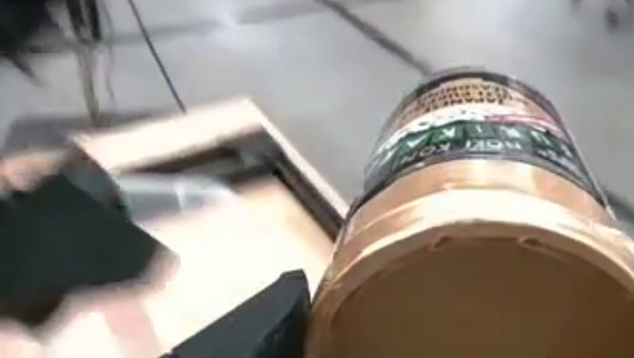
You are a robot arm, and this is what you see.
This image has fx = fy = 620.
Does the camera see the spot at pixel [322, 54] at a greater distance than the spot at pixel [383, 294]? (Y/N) Y.
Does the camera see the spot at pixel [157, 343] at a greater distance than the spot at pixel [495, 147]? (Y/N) Y.
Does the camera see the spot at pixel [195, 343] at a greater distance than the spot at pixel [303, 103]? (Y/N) N.
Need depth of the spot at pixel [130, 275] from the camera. 7.1 inches.
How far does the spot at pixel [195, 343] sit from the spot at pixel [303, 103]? 101.1 inches.
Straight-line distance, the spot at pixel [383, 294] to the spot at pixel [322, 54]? 116.3 inches.
